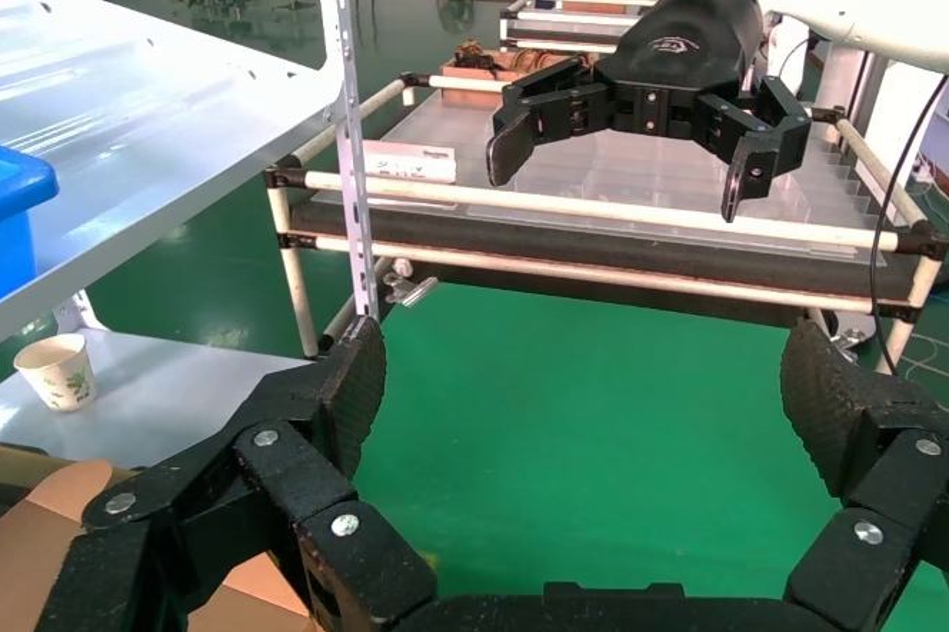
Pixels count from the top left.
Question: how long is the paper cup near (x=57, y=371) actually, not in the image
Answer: 9.5 cm

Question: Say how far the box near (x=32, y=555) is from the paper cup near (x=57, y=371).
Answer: 44.7 cm

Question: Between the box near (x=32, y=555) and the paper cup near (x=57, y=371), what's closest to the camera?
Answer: The box

